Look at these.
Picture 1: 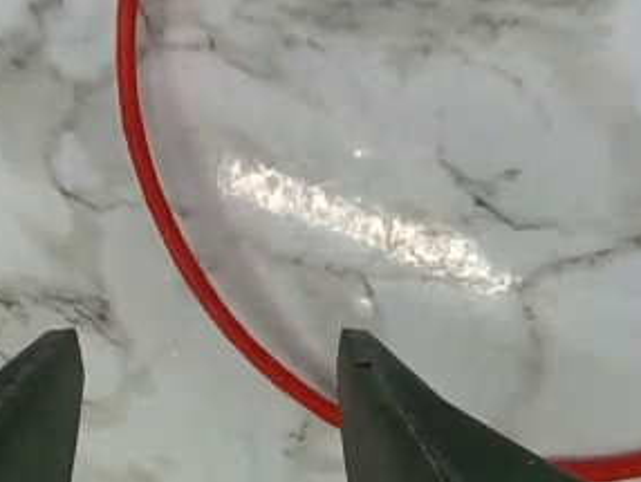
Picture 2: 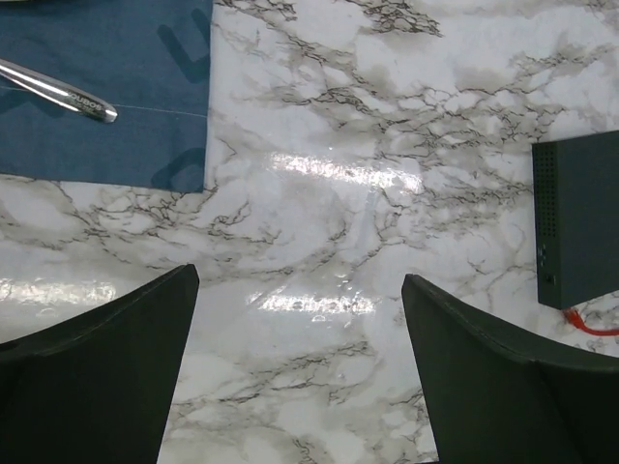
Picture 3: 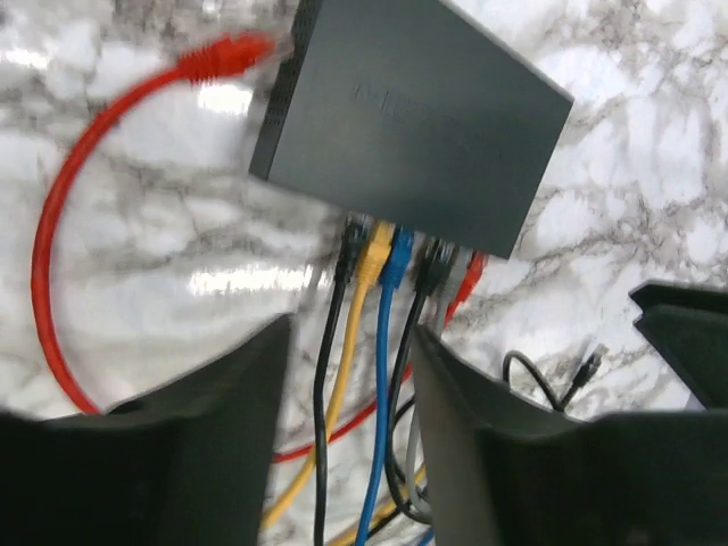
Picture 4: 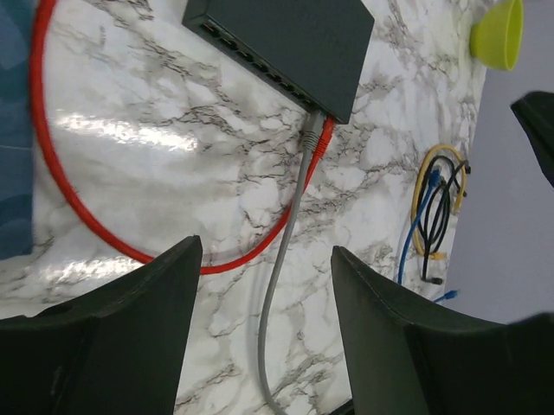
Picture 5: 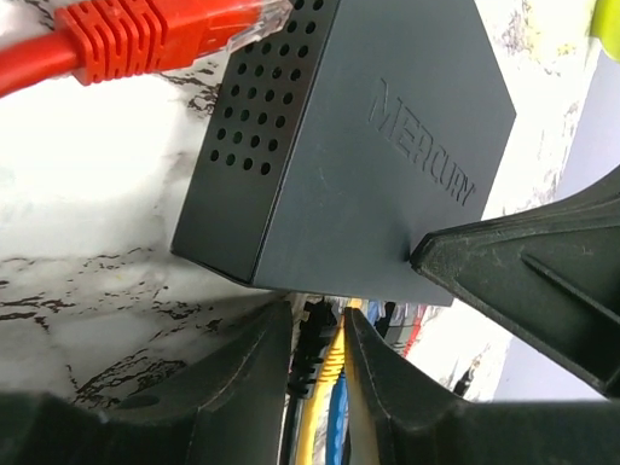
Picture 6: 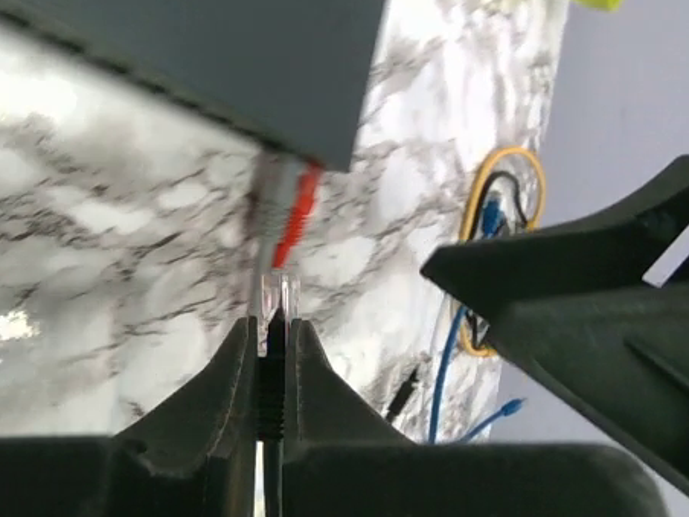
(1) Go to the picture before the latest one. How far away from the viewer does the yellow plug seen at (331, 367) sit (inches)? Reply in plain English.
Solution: In camera coordinates, the yellow plug seen at (331, 367) has a depth of 6.0 in.
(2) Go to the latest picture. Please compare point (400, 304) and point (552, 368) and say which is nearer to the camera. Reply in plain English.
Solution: When point (400, 304) and point (552, 368) are compared by distance to the camera, the closer is point (552, 368).
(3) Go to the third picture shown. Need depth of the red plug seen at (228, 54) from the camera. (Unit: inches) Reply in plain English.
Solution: The distance from the camera to the red plug seen at (228, 54) is 6.5 in.
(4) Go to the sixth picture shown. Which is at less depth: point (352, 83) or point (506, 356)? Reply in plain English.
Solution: Point (352, 83) and point (506, 356) differ in depth, and the closer of them is point (506, 356).
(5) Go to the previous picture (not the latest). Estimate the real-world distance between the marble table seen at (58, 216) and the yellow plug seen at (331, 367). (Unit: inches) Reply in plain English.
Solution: Between the marble table seen at (58, 216) and the yellow plug seen at (331, 367), the distance is 3.8 in.
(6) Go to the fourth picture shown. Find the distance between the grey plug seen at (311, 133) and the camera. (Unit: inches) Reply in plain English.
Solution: In camera coordinates, the grey plug seen at (311, 133) has a depth of 11.0 in.
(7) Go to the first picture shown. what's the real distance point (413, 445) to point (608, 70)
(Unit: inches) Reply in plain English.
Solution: Straight-line distance, point (413, 445) to point (608, 70): 5.3 in.
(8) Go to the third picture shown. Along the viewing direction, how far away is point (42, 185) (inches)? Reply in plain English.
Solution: The distance from the camera to point (42, 185) is 6.3 in.
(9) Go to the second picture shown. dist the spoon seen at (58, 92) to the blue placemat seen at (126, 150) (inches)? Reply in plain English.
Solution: The real-world distance between the spoon seen at (58, 92) and the blue placemat seen at (126, 150) is approximately 1.8 in.
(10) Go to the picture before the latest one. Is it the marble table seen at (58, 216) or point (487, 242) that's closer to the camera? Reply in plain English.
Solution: Of the marble table seen at (58, 216) and point (487, 242), the shallower in depth is the marble table seen at (58, 216).
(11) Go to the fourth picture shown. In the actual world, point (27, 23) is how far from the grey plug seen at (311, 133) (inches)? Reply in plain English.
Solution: The distance from point (27, 23) to the grey plug seen at (311, 133) is 7.6 in.
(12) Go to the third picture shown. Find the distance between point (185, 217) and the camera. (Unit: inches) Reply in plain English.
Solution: From the lens, point (185, 217) is about 7.5 in away.
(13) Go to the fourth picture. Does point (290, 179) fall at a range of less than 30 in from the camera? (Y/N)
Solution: Y
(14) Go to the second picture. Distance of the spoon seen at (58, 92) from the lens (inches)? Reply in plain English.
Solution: Judging by eye, the spoon seen at (58, 92) is 8.6 in from the camera.
